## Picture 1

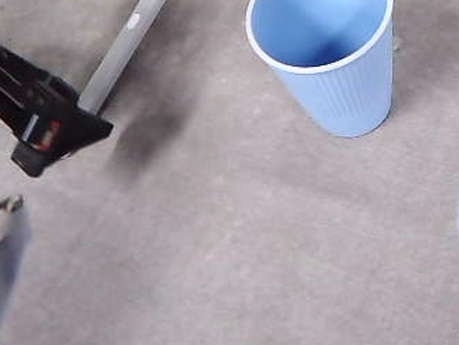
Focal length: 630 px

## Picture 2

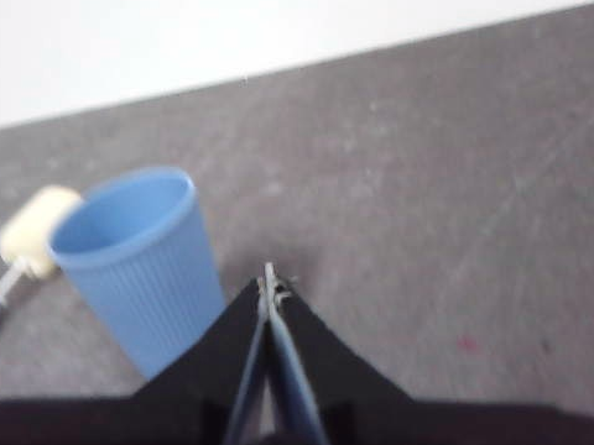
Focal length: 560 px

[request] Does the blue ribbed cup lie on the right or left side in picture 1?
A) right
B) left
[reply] A
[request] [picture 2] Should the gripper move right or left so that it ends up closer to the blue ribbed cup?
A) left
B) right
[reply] A
